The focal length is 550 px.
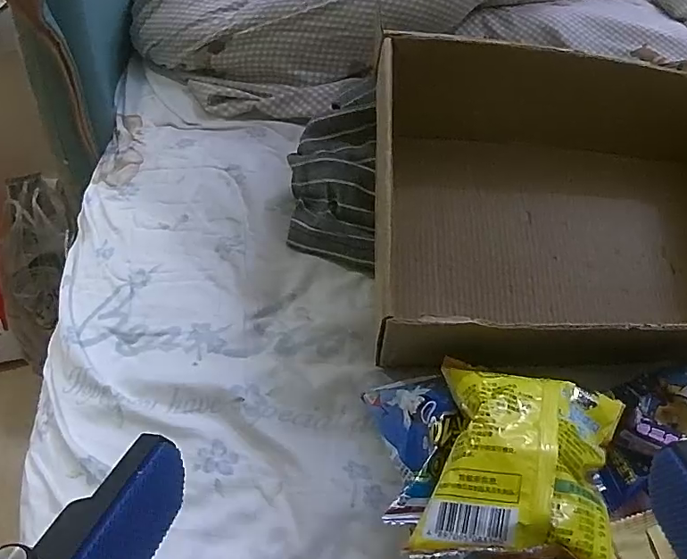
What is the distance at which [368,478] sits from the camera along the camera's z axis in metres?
0.282

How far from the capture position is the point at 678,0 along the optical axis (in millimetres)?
587

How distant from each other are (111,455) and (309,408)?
0.123 meters

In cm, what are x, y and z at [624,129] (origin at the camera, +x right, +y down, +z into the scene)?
(21.2, -11.6, 36.9)

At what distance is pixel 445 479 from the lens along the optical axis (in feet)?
0.672

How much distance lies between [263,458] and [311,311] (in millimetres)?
112

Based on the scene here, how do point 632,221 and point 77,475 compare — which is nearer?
point 77,475

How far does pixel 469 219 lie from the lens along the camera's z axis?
1.231 ft

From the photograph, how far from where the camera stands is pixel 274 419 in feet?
1.006

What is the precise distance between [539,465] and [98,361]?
285 mm

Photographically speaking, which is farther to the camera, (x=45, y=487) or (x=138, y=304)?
(x=138, y=304)

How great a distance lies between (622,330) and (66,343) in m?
0.355

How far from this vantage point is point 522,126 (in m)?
0.381

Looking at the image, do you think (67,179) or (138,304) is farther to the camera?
(67,179)

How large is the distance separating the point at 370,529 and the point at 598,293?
0.220 meters

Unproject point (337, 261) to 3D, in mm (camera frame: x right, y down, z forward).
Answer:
(-4, -13, 399)

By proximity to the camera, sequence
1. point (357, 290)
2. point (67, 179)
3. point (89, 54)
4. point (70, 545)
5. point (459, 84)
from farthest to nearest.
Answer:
point (67, 179) → point (89, 54) → point (357, 290) → point (459, 84) → point (70, 545)

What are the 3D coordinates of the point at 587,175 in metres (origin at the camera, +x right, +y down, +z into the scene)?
(0.187, -0.082, 0.391)

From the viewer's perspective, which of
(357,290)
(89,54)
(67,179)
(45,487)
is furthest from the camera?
(67,179)

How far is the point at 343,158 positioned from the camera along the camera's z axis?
0.403 m

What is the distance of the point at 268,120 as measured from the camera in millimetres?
545

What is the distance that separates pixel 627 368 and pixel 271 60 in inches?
17.32

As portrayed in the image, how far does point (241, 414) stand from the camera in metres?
0.309
